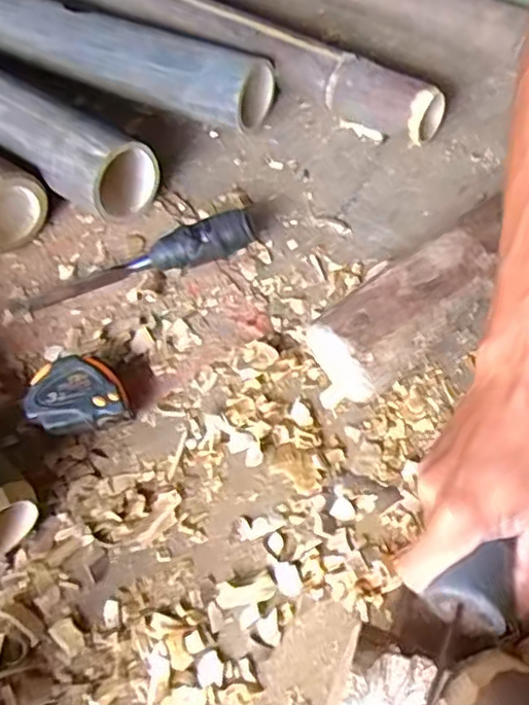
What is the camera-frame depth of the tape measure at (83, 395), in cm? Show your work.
Opposite edges: (22, 404), (131, 404)
Physical size parallel to the image plane ≈ 8.5 cm
Size in pixels = 131 - 22 = 109 px
Focal length ≈ 650 px
Distance from the camera = focal length · physical size / size in pixels = 650 · 8.5 / 109 = 50.7 cm
